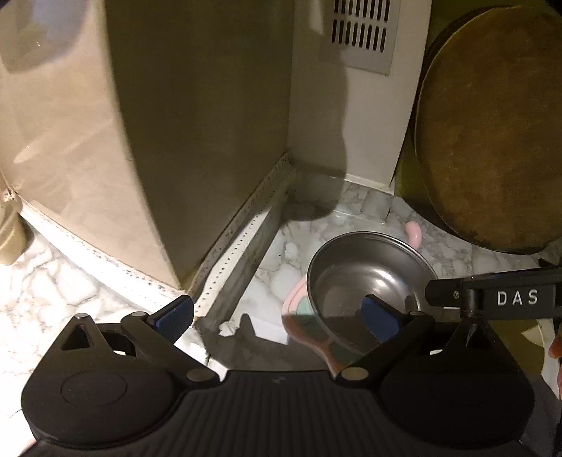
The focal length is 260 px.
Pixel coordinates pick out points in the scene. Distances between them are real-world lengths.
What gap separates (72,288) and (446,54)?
523mm

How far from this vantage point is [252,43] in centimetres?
16.9

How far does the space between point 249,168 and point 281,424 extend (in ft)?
0.759

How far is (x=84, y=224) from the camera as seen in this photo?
0.192 metres

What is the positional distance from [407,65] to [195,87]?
228 mm

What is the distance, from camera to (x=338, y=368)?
0.540 ft

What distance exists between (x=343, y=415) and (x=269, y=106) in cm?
26.3

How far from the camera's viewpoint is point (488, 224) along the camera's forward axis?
0.303 m

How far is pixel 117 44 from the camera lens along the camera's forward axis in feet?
0.238

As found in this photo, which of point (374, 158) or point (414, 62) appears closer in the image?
point (414, 62)

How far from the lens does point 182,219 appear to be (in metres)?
0.169

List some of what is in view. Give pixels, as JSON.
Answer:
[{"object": "cup", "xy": [8, 231]}]

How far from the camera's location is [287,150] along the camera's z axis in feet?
1.146

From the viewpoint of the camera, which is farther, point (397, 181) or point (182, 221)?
point (397, 181)

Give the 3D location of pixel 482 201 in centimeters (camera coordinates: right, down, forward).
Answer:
(28.5, -4.4, 28.3)

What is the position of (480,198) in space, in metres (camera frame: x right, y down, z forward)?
(0.279, -0.048, 0.281)

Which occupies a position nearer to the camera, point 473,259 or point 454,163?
point 454,163

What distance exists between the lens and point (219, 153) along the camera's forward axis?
0.187 m
